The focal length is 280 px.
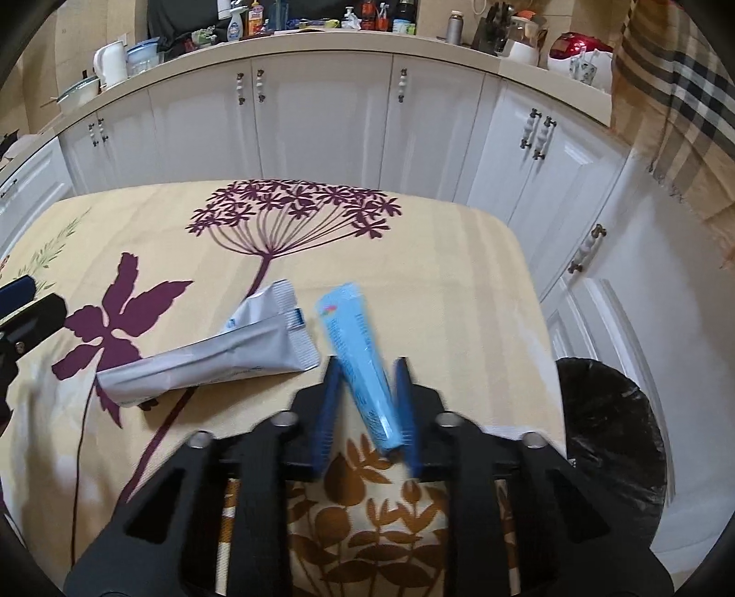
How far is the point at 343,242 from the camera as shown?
18.3 centimetres

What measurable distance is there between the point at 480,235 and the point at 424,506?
181 mm

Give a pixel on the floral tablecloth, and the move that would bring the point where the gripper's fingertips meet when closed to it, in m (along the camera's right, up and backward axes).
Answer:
(436, 276), offset (0.040, 0.048, -0.040)

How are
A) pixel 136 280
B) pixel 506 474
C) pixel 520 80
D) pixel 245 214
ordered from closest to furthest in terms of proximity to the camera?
pixel 506 474 < pixel 136 280 < pixel 245 214 < pixel 520 80

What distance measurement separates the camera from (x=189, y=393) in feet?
0.365

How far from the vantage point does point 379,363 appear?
0.382ft

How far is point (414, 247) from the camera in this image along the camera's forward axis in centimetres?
18.5

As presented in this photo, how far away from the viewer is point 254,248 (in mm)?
176

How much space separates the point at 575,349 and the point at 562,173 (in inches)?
14.44

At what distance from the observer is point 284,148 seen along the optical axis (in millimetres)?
853

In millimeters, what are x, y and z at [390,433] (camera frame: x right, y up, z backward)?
(8, -52, -98)

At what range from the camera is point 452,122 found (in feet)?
2.559

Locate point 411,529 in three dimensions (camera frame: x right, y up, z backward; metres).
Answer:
(0.017, -0.092, -0.082)

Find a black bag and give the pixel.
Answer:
[610,441]

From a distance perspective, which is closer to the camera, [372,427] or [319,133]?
[372,427]

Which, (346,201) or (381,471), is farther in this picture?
(346,201)

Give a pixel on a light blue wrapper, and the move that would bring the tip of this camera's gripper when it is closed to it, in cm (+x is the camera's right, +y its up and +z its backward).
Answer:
(358,354), offset (-0.6, 1.2, 1.1)

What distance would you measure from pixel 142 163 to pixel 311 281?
1.228 meters

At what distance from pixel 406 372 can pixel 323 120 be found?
918mm

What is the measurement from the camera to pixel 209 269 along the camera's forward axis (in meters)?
0.162
